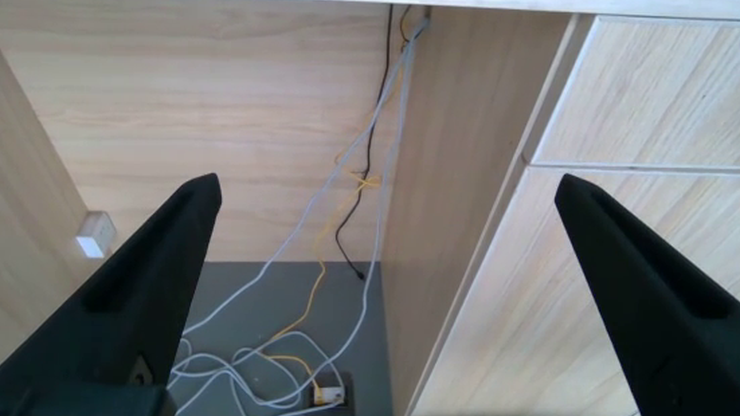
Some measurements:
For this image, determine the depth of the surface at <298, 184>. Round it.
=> 41 in.
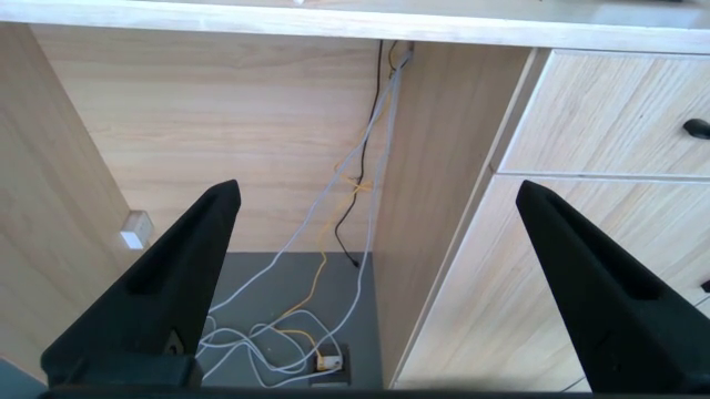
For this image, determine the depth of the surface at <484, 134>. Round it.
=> 15 in.
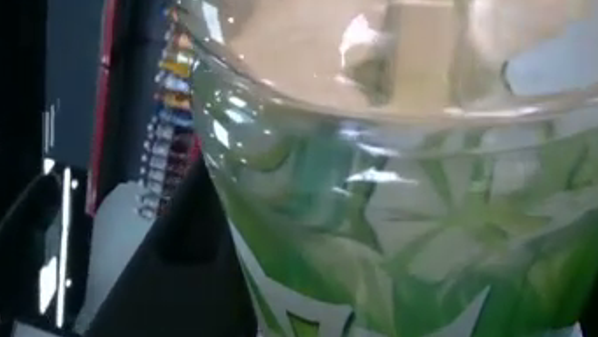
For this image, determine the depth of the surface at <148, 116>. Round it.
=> 85 in.
